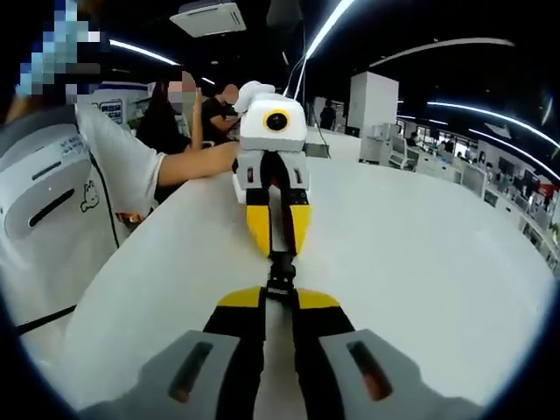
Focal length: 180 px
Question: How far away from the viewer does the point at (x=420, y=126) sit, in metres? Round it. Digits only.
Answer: 3.78

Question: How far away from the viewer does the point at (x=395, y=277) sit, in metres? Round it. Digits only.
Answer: 0.16

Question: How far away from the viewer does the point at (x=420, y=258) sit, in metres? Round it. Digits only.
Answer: 0.19

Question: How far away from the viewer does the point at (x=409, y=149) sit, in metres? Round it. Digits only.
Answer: 2.68

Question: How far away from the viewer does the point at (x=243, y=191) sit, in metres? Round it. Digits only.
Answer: 0.19

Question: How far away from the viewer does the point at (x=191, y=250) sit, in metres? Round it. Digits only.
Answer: 0.17

